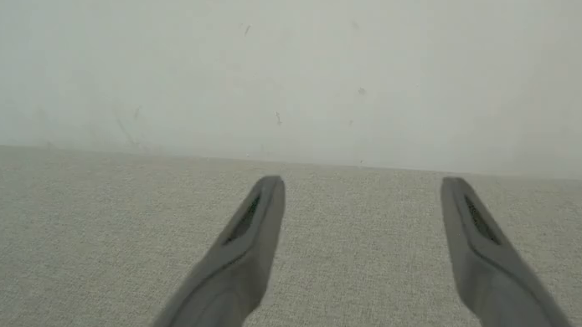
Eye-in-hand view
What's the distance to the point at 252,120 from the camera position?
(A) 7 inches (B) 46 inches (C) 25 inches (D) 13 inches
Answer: (C) 25 inches
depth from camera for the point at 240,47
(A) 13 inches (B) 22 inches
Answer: (B) 22 inches
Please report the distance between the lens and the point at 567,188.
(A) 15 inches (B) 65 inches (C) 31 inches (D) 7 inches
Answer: (A) 15 inches
